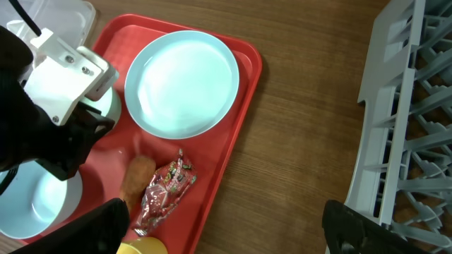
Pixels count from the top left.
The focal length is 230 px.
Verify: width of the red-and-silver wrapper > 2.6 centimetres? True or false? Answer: true
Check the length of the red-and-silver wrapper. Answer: 12.1 centimetres
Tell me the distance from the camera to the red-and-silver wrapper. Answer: 32.3 centimetres
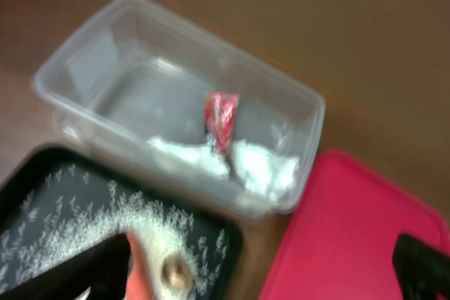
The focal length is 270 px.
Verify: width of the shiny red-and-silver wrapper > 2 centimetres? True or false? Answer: true
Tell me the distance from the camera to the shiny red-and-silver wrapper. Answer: 42.9 centimetres
